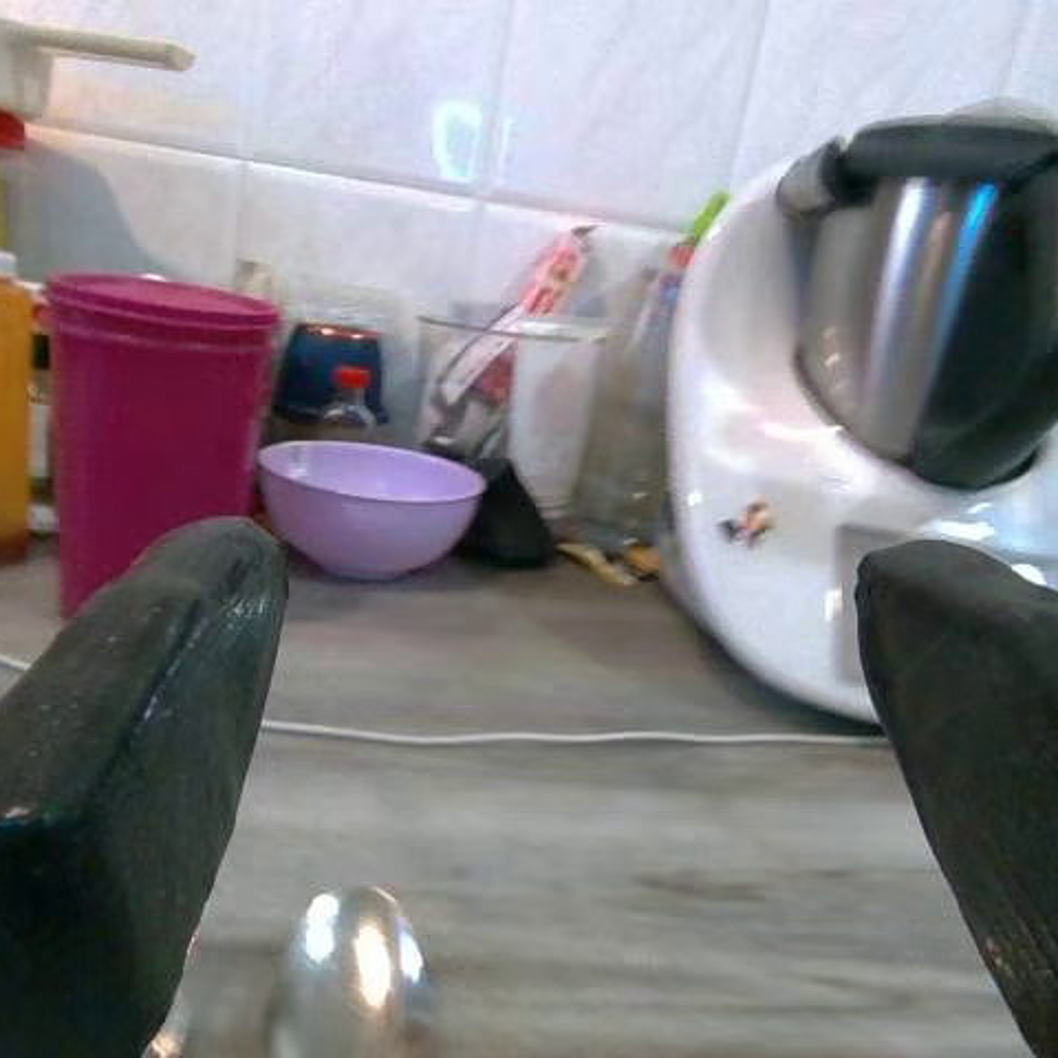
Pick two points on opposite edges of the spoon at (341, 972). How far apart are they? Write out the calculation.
True span ≈ 3.8 cm
Edge pixels: (281, 972), (426, 972)
Span in the image = 426 - 281 = 145 px
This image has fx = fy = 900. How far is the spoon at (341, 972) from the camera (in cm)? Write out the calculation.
Depth = focal length · true span / span in the image = 900 · 3.8 / 145 = 23.6 cm
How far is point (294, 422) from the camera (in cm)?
64.0
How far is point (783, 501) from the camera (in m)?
0.49
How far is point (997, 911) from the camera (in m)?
0.07
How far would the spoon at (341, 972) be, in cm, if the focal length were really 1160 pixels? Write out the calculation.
Depth = focal length · true span / span in the image = 1160 · 3.8 / 145 = 30.4 cm
